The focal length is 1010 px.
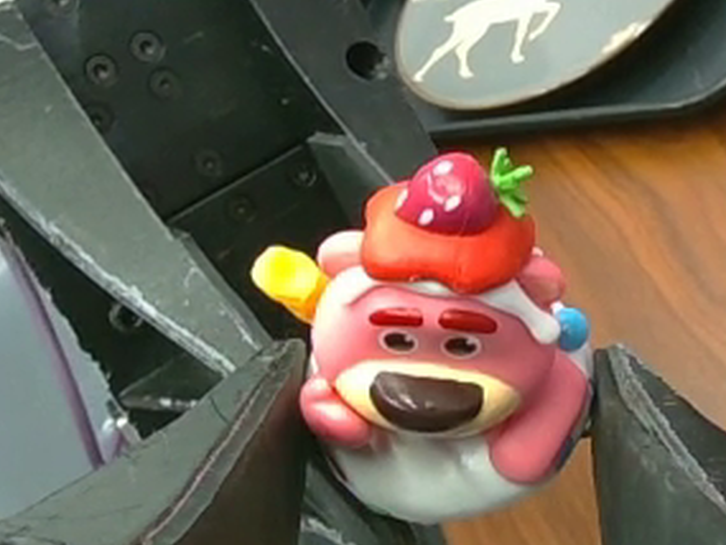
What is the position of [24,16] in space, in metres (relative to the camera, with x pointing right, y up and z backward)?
(-0.062, 0.047, -0.189)

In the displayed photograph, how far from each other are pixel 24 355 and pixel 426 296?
0.67m

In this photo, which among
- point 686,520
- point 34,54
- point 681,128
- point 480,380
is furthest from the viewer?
point 681,128

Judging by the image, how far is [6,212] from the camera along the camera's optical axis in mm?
184

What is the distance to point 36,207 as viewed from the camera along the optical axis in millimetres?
172

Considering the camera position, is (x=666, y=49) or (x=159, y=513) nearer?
(x=159, y=513)

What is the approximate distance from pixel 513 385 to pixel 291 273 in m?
0.03

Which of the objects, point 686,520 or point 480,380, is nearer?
point 686,520

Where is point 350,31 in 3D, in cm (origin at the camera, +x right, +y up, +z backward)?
(-0.2, 4.6, -19.1)

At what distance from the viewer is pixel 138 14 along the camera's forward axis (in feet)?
0.64

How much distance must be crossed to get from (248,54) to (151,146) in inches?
1.04

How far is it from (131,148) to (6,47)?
31 mm

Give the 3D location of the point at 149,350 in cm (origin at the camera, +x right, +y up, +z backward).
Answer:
(-4.1, -1.5, -20.2)

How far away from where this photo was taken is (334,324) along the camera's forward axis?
0.12 metres

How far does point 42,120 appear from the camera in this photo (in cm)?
17.6

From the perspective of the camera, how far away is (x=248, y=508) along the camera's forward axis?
0.10 m

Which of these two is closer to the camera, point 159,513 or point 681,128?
point 159,513

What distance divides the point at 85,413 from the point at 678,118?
1.317 ft

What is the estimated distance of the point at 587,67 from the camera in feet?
1.60

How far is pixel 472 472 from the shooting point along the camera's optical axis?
123 millimetres

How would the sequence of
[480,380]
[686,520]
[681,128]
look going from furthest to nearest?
[681,128]
[480,380]
[686,520]

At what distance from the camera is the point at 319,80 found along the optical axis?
187 mm
